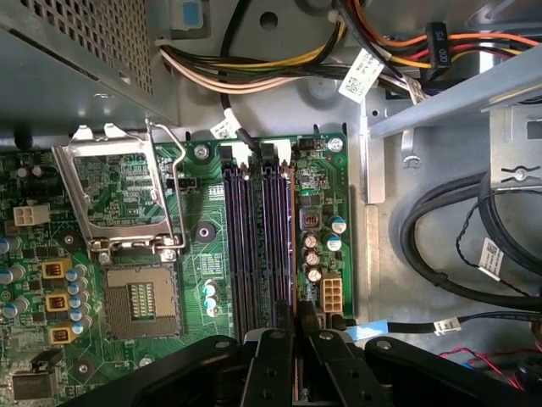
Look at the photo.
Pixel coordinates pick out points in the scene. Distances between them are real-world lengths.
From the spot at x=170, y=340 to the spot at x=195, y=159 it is 4 inches.
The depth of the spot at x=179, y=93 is 7 inches.
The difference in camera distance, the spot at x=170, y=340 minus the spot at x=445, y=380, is 4 inches.
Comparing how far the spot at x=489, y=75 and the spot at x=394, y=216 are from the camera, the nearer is the spot at x=489, y=75.
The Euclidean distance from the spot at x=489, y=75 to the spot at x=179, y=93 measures 6 inches.
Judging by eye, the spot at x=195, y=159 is 7 inches from the camera.
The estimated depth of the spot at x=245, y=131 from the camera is 7 inches.
